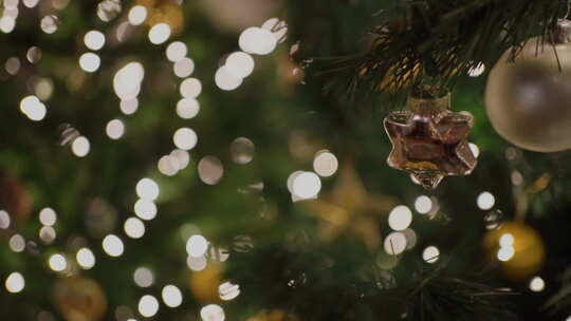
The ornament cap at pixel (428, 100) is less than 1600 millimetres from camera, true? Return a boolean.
True
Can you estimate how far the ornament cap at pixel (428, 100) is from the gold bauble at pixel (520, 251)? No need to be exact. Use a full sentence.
The distance separating the gold bauble at pixel (520, 251) and the ornament cap at pixel (428, 100) is roughly 331 millimetres.
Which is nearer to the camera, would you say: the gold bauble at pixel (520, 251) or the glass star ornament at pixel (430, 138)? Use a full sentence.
Between the gold bauble at pixel (520, 251) and the glass star ornament at pixel (430, 138), the one that comes first in depth is the glass star ornament.
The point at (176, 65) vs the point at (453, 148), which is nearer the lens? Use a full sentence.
Comparing how far the point at (176, 65) and the point at (453, 148) are from the camera, the nearer is the point at (453, 148).
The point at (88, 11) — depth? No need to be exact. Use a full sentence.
Relative to the camera, the point at (88, 11) sits at a depth of 1225 millimetres.
